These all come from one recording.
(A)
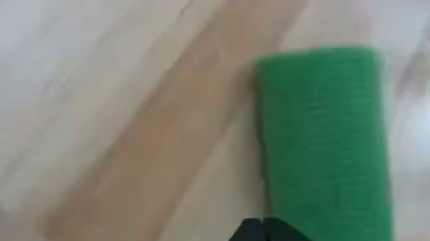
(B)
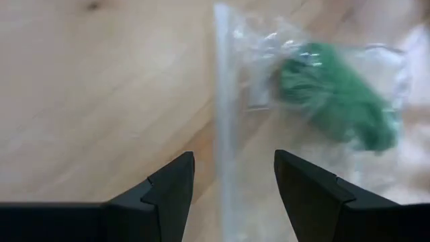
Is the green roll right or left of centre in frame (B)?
right
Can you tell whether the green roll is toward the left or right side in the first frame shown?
right
